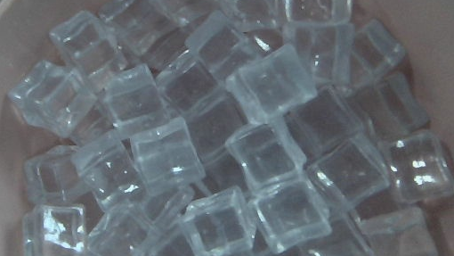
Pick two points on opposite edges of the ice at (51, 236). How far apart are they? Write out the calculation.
Actual span ≈ 2.6 cm
Edge pixels: (23, 237), (86, 236)
Span in the image = √((86 - 23)² + (237 - 236)²) = 63 px
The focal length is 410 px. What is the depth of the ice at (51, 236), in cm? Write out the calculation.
Distance = focal length · actual span / span in the image = 410 · 2.6 / 63 = 16.9 cm
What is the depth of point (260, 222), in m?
0.166
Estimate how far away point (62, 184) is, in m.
0.173
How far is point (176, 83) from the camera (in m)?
0.170
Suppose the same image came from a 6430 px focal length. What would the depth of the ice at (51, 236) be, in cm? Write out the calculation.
Distance = focal length · actual span / span in the image = 6430 · 2.6 / 63 = 265.4 cm
